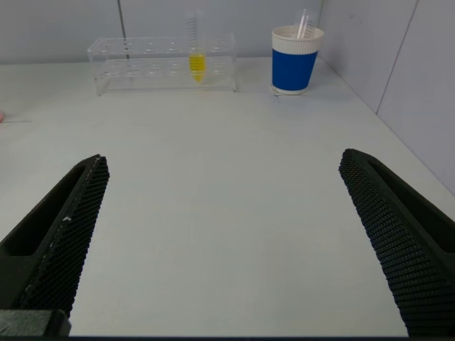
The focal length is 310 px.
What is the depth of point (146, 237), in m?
0.272
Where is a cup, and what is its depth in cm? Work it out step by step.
Position in the image: (294, 50)
Endpoints: (297, 38), (297, 94)
Size in pixels = 94 − 38 = 56 px
True size ≈ 8.6 cm
Distance from the camera = focal length × true size / size in pixels = 310 × 8.6 / 56 = 47.6 cm
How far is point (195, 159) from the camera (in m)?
0.364
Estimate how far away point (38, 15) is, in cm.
62.0
